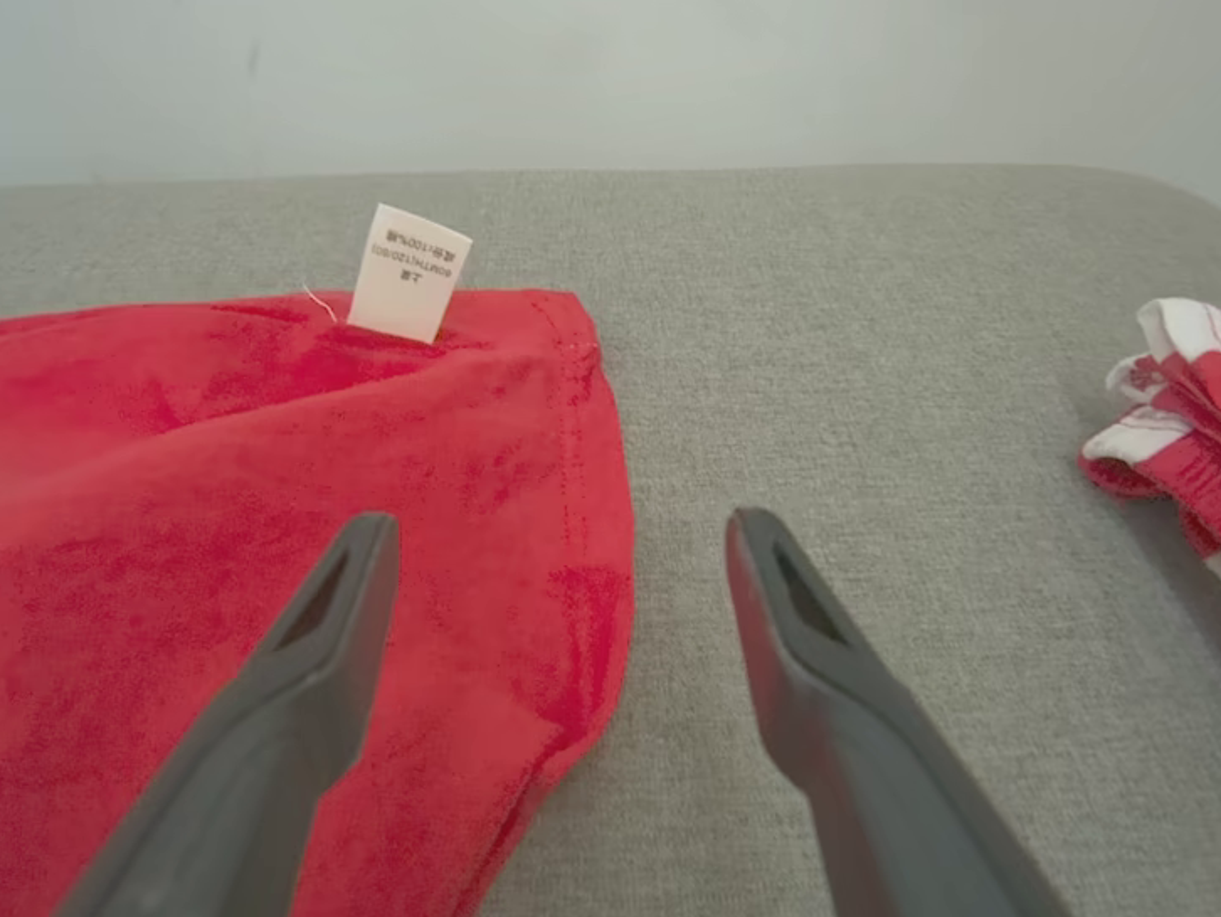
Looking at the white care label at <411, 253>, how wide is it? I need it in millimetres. 24 mm
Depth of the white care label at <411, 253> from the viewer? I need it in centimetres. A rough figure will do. 21 cm
